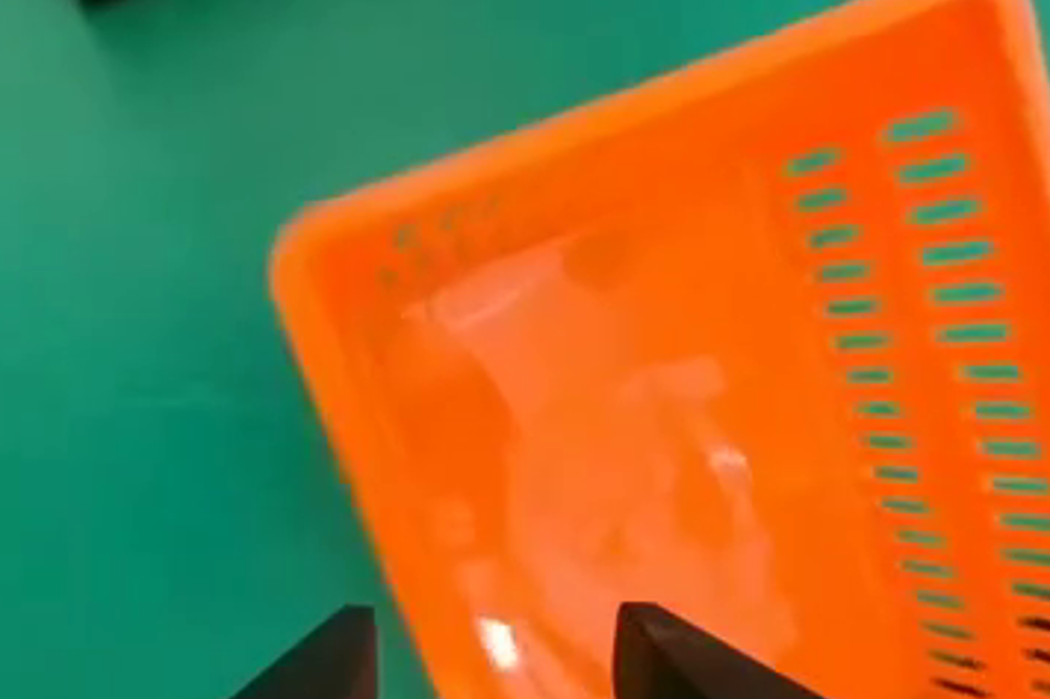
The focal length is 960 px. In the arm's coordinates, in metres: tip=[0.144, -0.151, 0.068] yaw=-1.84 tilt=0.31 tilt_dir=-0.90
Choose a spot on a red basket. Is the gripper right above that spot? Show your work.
Red basket: at (724, 473)
Spot straight below the gripper: (385, 532)
Error right in the picture ≈ 0.069 m
Error up in the picture ≈ 0.010 m
Picture right, in the arm's axes = (cos(yaw), sin(yaw)) = (cos(-1.84), sin(-1.84)) = (-0.266, -0.964)
Picture up, in the arm's axes = (-sin(yaw), cos(yaw)) = (0.964, -0.266)
Move = error right * picture right + error up * picture up = 0.069 * (-0.266, -0.964) + 0.010 * (0.964, -0.266) = (-0.009, -0.069) m
New position = tip + move = (0.144, -0.151) + (-0.009, -0.069) = (0.135, -0.220) m
Length of the move = sqrt((-0.009)^2 + (-0.069)^2) = 0.070 m
Lined up (within 0.02 m)? 0.070 >= 0.02, so no
